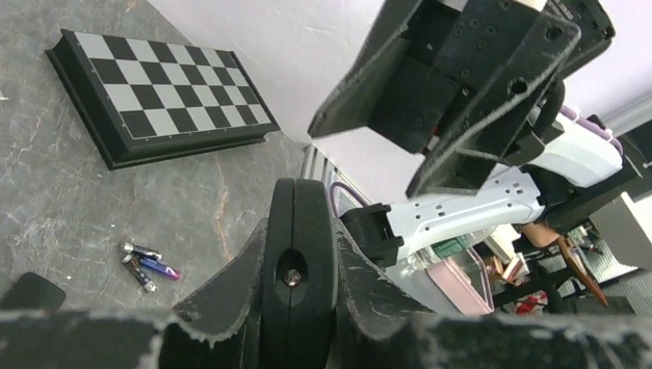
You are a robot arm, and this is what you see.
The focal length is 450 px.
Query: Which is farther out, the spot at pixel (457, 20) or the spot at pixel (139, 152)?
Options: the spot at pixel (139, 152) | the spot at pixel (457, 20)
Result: the spot at pixel (139, 152)
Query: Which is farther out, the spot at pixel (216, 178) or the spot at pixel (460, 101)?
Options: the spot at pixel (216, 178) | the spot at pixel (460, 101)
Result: the spot at pixel (216, 178)
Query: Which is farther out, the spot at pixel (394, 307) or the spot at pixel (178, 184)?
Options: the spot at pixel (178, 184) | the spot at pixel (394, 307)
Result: the spot at pixel (178, 184)
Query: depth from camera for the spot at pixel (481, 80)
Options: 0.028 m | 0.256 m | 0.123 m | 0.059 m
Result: 0.256 m
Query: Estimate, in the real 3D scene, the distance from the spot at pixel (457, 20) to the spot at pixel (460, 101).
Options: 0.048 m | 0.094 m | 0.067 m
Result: 0.048 m
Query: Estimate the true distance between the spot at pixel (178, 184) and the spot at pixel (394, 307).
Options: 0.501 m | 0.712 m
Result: 0.501 m
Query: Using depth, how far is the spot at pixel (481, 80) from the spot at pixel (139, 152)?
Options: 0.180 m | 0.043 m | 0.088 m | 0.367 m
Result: 0.367 m
